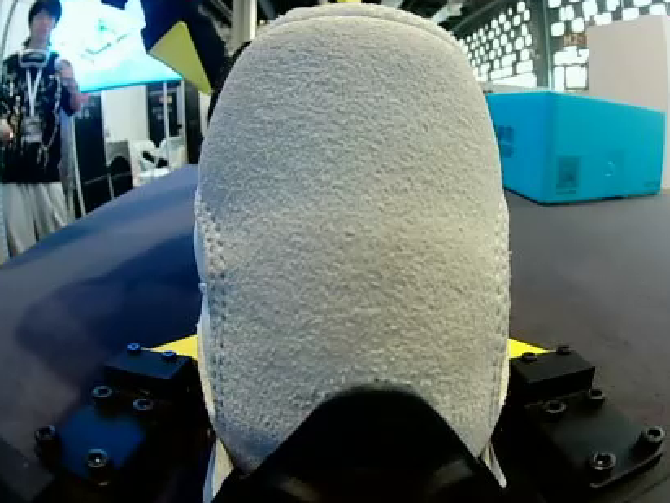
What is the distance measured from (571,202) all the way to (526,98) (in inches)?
5.88

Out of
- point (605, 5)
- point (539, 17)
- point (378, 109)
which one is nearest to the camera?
point (378, 109)

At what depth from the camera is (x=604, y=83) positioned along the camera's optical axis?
356.9 centimetres

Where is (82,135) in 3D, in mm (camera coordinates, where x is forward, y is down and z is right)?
(2087, -839, -2057)

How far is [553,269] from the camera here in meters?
0.22

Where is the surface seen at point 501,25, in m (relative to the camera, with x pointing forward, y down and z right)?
(5.242, -4.518, 3.408)

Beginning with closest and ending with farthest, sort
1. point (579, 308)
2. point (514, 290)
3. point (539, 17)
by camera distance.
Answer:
point (579, 308)
point (514, 290)
point (539, 17)

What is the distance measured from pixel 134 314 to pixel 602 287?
309mm

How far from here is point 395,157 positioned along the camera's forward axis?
60mm

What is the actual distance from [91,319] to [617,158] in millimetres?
603

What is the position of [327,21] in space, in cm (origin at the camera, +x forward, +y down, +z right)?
(5.9, -4.7, -0.2)

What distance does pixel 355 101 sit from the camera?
6.0 cm

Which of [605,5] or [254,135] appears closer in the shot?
[254,135]

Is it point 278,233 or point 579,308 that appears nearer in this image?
point 278,233

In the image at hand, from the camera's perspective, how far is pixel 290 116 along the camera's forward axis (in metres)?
0.06

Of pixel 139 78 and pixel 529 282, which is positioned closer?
pixel 529 282

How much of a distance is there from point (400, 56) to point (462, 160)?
2.5 centimetres

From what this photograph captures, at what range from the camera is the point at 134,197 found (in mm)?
518

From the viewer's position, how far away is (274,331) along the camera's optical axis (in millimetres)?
60

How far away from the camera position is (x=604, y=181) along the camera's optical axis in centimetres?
35.8

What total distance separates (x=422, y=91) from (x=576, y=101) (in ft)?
1.33

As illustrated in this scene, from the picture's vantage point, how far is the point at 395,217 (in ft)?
0.20

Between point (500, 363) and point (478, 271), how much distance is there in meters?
0.02
